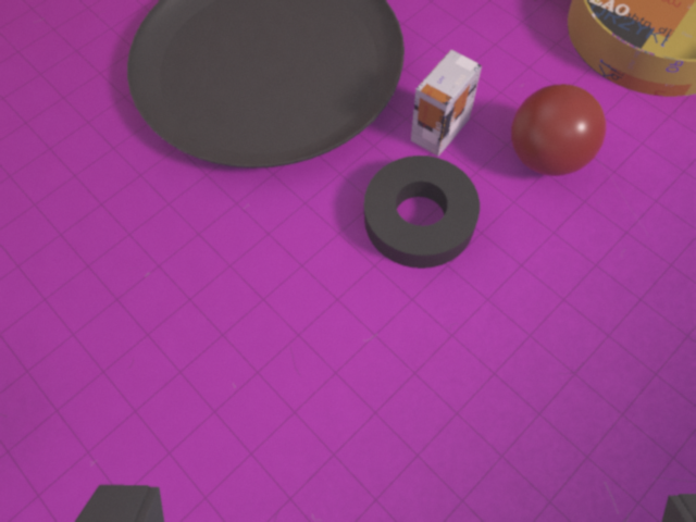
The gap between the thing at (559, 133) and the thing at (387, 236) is 1.4 inches.
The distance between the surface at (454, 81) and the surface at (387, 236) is 4.1 inches.
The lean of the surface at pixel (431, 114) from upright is 0 deg.
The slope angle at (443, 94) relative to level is 1 deg.
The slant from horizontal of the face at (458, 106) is 90 deg.
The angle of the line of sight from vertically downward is 25 deg.
